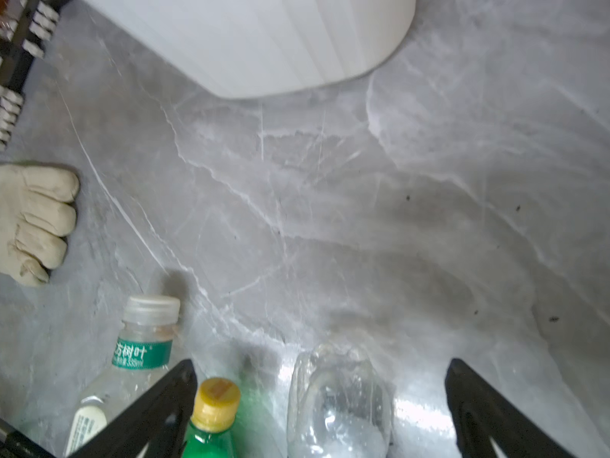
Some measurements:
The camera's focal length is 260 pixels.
The bin at column 270, row 40 and the spot at column 457, row 186 are 0.145 m apart.
The bin at column 270, row 40 appears at a camera distance of 0.153 m.
The depth gap between the spot at column 134, row 413 and the farther bench at column 349, row 197 is 0.120 m.
Of the spot at column 457, row 186 and the spot at column 172, row 94, the more distant from the viewpoint is the spot at column 172, row 94.
Seen from the camera, the spot at column 597, row 296 lies at a depth of 0.132 m.
The camera is separated from the spot at column 304, row 75 by 0.186 m.
